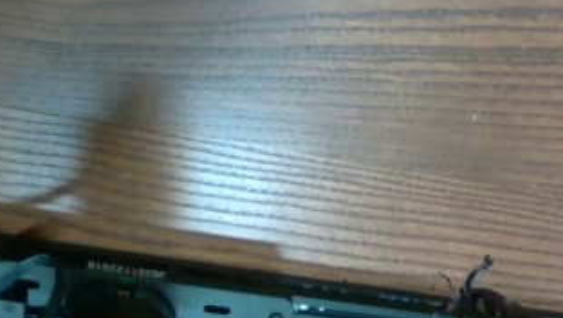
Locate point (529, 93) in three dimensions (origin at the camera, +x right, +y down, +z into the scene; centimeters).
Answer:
(13.4, -3.7, 34.7)

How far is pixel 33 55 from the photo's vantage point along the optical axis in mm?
286

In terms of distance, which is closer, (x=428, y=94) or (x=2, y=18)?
(x=2, y=18)

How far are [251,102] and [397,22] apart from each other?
86 millimetres

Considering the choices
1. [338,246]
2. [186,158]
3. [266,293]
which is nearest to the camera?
[186,158]

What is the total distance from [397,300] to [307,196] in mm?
97

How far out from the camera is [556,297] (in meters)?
0.427

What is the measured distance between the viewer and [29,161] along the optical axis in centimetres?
31.5

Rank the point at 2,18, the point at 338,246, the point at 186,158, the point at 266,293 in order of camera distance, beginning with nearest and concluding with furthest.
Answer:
the point at 2,18
the point at 186,158
the point at 266,293
the point at 338,246

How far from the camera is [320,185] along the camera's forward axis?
1.162 feet

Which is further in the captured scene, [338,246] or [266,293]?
[338,246]

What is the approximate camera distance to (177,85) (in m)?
0.309

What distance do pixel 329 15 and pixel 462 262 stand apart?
0.189 meters

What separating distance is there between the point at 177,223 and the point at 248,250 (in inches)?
1.88

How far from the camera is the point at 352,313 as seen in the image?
38.4 cm

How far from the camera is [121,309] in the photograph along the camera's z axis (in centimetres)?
30.9

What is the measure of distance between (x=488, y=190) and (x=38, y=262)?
0.265m

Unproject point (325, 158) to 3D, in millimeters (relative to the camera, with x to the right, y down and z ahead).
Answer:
(24, -1, 346)

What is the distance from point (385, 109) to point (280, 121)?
0.058 metres

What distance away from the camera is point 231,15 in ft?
0.968

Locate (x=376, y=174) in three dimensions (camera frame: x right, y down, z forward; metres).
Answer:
(0.053, 0.008, 0.357)

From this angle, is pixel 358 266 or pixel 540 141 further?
pixel 358 266

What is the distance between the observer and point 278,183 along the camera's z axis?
1.145ft
